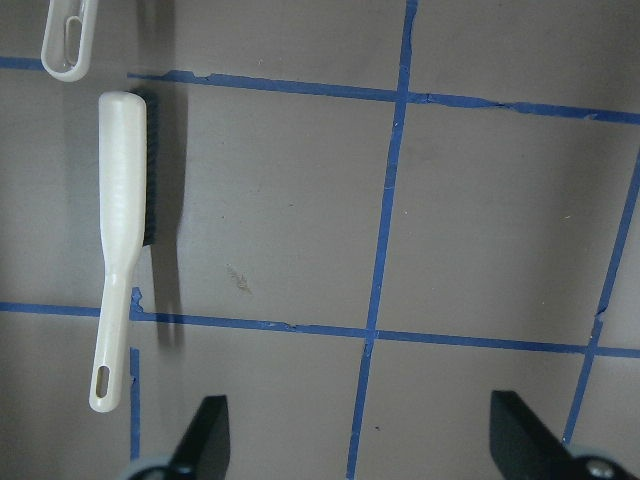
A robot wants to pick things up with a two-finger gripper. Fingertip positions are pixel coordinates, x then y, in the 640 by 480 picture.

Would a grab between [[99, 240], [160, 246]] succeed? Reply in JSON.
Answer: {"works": true}

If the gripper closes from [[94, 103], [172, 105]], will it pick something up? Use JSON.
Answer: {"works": false, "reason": "off_balance"}

